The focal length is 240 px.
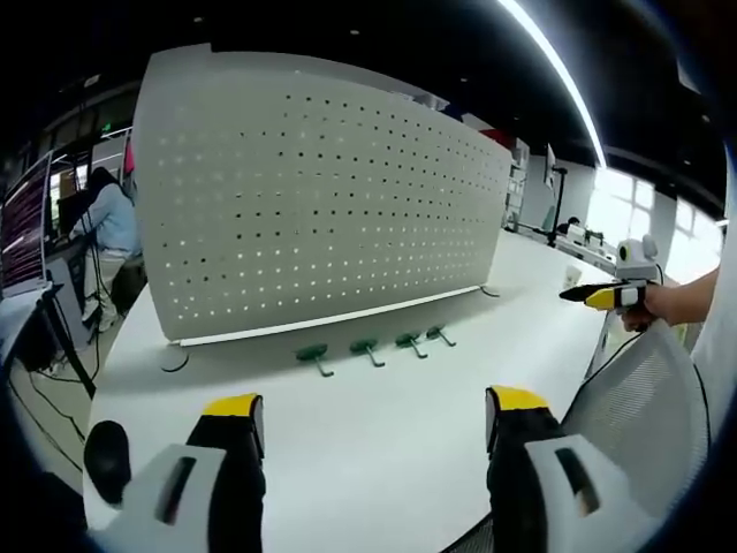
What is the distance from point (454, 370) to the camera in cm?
31.8

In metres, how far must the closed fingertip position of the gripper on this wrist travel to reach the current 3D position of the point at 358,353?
0.220

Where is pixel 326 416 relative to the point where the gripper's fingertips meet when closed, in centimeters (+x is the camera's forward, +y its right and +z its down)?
(10.7, -4.7, 9.5)

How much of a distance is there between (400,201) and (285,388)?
31.8 cm

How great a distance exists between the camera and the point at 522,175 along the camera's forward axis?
392.4cm

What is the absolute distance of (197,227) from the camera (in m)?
0.235

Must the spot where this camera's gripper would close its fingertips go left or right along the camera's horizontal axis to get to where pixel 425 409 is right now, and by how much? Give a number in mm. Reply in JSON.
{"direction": "right", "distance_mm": 64}

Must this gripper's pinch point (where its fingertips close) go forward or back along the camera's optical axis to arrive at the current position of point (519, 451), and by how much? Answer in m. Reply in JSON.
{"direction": "back", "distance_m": 0.073}

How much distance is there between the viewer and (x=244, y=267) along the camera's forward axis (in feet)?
0.952

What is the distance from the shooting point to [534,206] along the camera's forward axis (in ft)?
13.835

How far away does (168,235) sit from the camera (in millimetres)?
216

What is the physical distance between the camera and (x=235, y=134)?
21.4 cm

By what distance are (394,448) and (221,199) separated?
0.336 metres

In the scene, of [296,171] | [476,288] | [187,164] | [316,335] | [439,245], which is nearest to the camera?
[187,164]

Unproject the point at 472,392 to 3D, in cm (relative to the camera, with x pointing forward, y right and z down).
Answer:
(27.9, 13.2, 14.6)

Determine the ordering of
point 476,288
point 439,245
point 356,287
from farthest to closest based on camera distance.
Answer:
1. point 476,288
2. point 439,245
3. point 356,287

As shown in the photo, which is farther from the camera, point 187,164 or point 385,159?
point 385,159

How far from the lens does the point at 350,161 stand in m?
0.306

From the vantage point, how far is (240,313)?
1.019 ft

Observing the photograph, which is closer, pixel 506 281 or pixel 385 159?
pixel 385 159

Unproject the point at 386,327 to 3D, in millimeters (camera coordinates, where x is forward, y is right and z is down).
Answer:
(404, 23, 77)

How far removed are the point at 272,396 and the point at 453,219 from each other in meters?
0.431

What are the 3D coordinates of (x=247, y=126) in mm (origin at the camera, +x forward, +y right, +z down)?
(217, -149, -184)

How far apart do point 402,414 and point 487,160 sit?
506mm

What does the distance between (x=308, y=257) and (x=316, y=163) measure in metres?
0.131

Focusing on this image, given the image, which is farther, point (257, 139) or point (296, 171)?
point (296, 171)

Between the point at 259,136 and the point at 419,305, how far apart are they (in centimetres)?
40.9
